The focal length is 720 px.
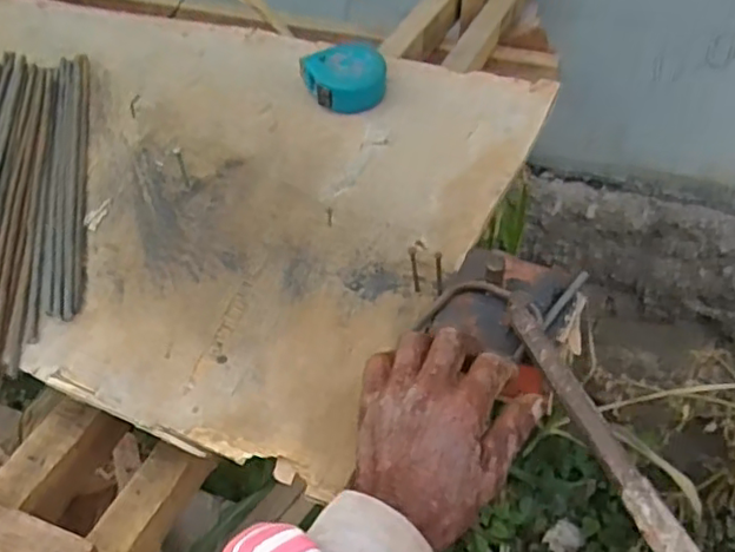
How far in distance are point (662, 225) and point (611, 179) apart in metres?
0.13

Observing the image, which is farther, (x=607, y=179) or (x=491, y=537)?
(x=491, y=537)

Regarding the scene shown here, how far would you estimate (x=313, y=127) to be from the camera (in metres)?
0.73

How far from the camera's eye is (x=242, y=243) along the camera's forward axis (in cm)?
63.1

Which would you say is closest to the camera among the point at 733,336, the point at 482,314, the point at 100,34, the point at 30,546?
the point at 30,546

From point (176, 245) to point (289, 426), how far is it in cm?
21.4

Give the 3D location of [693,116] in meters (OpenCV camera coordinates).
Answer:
(0.601, -0.295, 1.363)

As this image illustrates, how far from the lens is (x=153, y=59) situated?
84.9cm

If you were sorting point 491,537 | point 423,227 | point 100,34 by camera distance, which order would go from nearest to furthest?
point 423,227 → point 100,34 → point 491,537

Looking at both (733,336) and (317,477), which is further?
(733,336)

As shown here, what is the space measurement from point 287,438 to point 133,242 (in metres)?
0.25

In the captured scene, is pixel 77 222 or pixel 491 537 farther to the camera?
pixel 491 537

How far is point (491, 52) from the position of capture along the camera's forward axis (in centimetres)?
107.0

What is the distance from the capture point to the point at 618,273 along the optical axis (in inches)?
60.88

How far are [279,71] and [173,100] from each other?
0.12 metres

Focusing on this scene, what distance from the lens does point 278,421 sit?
20.22 inches

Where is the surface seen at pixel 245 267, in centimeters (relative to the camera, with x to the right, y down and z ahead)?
(-10.4, -0.8, 61.3)

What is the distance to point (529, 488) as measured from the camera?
1.85 meters

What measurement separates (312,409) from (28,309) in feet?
0.85

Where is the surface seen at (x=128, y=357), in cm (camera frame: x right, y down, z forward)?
(-18.6, 6.4, 55.7)

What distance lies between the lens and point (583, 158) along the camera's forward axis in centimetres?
148.6

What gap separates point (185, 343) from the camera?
563mm

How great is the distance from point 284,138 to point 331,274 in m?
0.19
